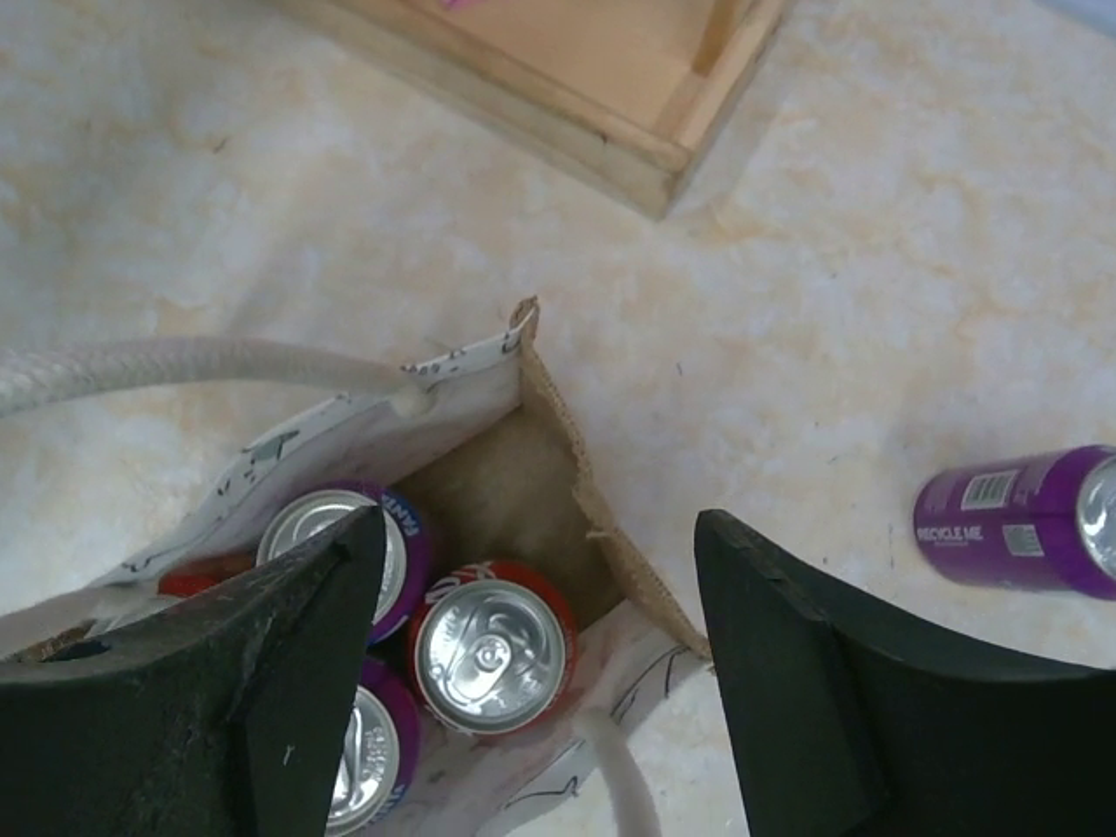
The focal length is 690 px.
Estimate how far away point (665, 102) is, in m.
0.41
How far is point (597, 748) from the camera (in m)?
0.21
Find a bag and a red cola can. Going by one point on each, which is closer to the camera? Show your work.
Bag: pixel (482, 445), depth ≈ 37.2 cm
Red cola can: pixel (494, 632), depth ≈ 24.7 cm
Comparison: 24.7 < 37.2
Closer to the camera: red cola can
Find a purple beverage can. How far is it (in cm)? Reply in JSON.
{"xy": [377, 766], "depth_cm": 23.7}
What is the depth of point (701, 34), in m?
0.41
